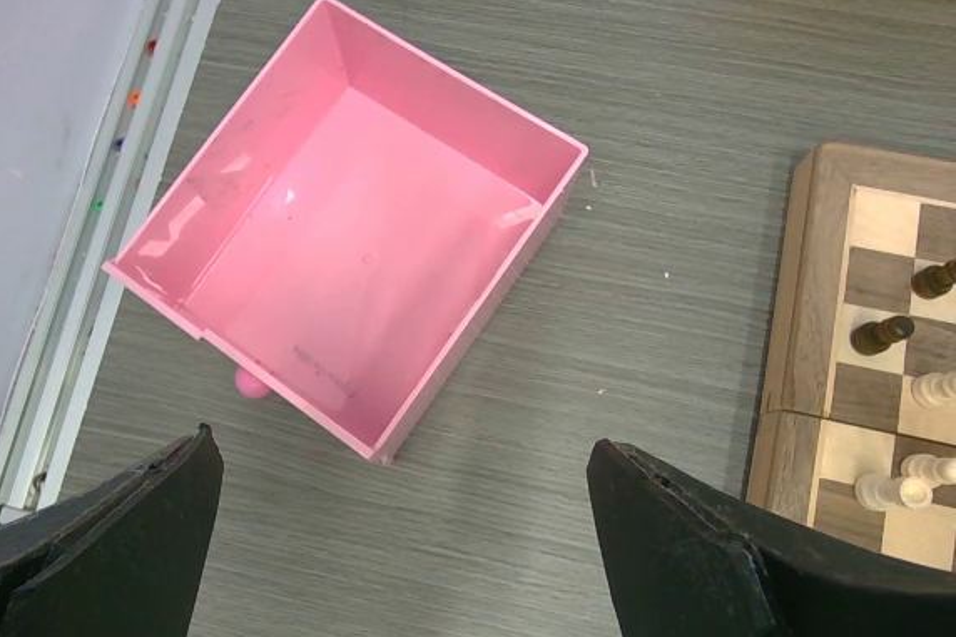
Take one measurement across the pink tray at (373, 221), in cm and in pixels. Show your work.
Actual size ~ 18.9 cm
Edges: (236, 381), (452, 69)
Apparent size = sqrt((452 - 236)**2 + (381 - 69)**2) = 379 px
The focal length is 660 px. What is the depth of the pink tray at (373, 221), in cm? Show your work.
Distance = focal length * actual size / apparent size = 660 * 18.9 / 379 = 32.9 cm
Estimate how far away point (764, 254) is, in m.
0.346
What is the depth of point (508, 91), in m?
0.373
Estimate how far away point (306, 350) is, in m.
0.350
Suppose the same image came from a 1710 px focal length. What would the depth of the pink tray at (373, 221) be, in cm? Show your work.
Distance = focal length * actual size / apparent size = 1710 * 18.9 / 379 = 85.3 cm
